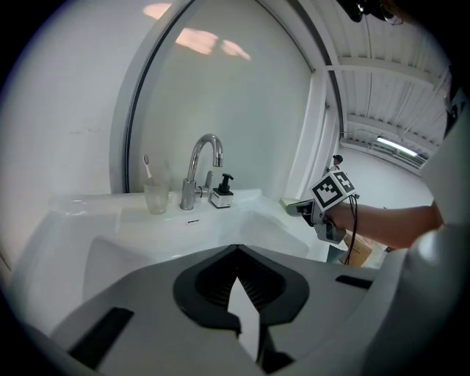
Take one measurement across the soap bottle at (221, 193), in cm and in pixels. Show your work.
Physical size ≈ 13.9 cm
Opposite edges: (219, 208), (226, 174)
Apparent size = √((226 − 219)² + (208 − 174)²) = 35 px
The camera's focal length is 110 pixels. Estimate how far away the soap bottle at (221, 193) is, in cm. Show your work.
Depth = focal length × physical size / apparent size = 110 × 13.9 / 35 = 43.7 cm
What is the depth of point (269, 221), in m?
0.470
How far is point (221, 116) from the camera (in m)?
0.537
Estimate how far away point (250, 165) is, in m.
0.807
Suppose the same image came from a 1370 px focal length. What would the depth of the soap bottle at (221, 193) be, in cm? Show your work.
Depth = focal length × physical size / apparent size = 1370 × 13.9 / 35 = 544.1 cm
